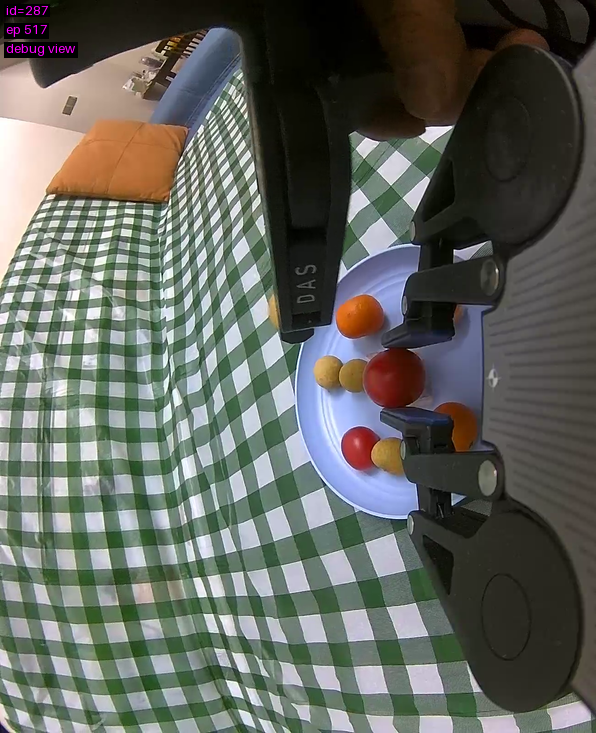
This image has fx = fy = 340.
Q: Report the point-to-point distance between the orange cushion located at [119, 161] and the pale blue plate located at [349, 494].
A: 1.177 metres.
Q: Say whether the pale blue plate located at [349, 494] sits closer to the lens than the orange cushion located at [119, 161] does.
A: Yes.
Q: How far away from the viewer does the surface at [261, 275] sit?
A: 0.431 metres.
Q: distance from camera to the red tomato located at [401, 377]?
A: 0.142 metres.
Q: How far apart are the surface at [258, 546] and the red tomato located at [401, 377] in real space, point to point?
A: 0.299 metres.
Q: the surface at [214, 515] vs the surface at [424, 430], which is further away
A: The surface at [214, 515].
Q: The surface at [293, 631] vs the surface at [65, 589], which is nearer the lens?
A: The surface at [293, 631].
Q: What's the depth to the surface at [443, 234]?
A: 0.081 metres.
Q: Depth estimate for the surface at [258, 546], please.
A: 0.350 metres.
